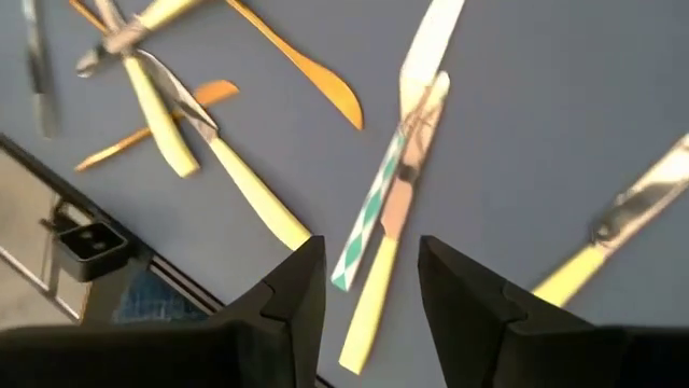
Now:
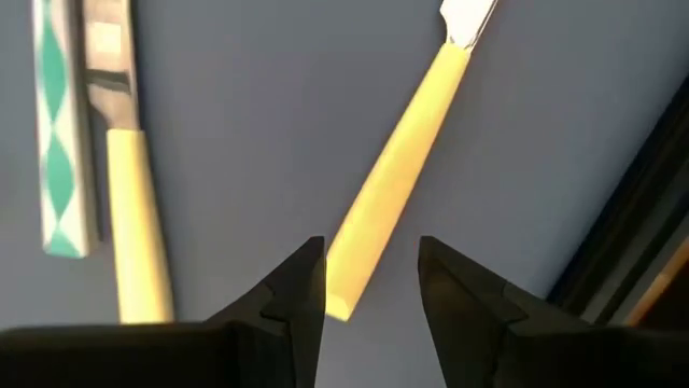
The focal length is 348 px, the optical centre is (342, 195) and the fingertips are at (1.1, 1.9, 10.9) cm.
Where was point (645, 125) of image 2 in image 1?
out of view
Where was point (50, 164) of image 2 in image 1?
[352, 244]
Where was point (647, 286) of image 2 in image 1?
out of view
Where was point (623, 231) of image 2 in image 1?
out of view
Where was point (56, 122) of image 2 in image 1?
[364, 228]
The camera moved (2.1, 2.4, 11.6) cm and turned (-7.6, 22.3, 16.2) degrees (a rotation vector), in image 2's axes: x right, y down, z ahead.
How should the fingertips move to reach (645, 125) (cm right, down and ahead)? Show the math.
Match in image 1: out of view, so can't triangulate
Estimated depth ≈ 13.1 cm
Right of the camera ≈ 11.6 cm
Down from the camera ≈ -2.7 cm
Offset = (right, down, depth) - fingertips = (11.6, -2.7, 13.1) - (1.1, 1.9, 10.9) = (10.5, -4.6, 2.2) cm
Between the fingers? no
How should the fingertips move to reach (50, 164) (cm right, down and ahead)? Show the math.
Match in image 1: (352, 244)
Lens distortion: small
With the camera's turn undone = (352, 244) rotated by (7.6, -22.3, -16.2) degrees = (221, 214)
Shift in x = 221 - 50 = 171 px
Pixels from centre = 221 - 342 = -121 px
Depth = (focal length * move right - pixels from centre * move ahead) / shift = (348 * 2.1 - (-121) * 11.6) / 171 = (730.8 - (-1403.6)) / 171 = 2134.4 / 171 = 12.5 cm
Right of the camera ≈ -10.7 cm
Down from the camera ≈ -1.1 cm
Offset = (right, down, depth) - fingertips = (-10.7, -1.1, 12.5) - (1.1, 1.9, 10.9) = (-11.8, -3.0, 1.6) cm
Between the fingers? no
